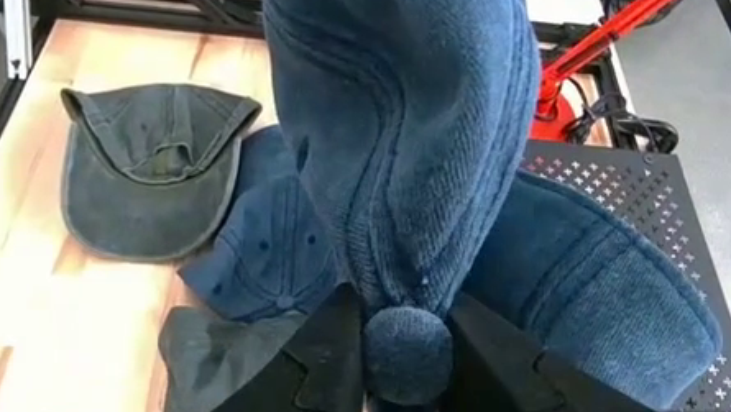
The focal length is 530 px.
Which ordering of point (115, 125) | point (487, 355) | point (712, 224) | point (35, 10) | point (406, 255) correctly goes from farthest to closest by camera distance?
point (712, 224) > point (35, 10) > point (115, 125) > point (406, 255) > point (487, 355)

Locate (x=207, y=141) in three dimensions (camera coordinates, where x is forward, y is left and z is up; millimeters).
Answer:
(581, 173, 70)

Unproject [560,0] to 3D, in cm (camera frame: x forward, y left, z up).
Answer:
(81.9, -29.7, 31.3)

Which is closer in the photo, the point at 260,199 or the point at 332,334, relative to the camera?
the point at 332,334

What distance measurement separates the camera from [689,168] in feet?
6.035

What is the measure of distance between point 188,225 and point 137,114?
16.5 cm

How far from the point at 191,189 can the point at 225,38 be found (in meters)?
0.252

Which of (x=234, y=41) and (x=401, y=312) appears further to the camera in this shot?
(x=234, y=41)

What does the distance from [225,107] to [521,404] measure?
0.581 m

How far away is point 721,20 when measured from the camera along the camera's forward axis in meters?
2.310

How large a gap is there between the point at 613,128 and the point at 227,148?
1.550ft

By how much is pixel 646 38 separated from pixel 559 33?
1712 mm

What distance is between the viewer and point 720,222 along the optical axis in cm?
173.2

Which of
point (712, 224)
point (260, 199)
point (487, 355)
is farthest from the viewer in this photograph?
point (712, 224)

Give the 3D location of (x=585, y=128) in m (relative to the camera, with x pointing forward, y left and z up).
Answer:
(0.645, -0.264, 0.093)

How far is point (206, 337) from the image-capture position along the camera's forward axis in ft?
1.478

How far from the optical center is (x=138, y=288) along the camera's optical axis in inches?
20.06

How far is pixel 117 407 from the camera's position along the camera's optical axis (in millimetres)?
452

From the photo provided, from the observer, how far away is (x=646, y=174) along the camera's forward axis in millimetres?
464

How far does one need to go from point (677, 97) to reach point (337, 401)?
7.613ft

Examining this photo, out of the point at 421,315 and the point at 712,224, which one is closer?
the point at 421,315

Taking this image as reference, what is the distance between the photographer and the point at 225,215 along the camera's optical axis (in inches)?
20.55

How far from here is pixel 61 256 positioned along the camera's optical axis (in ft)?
1.688
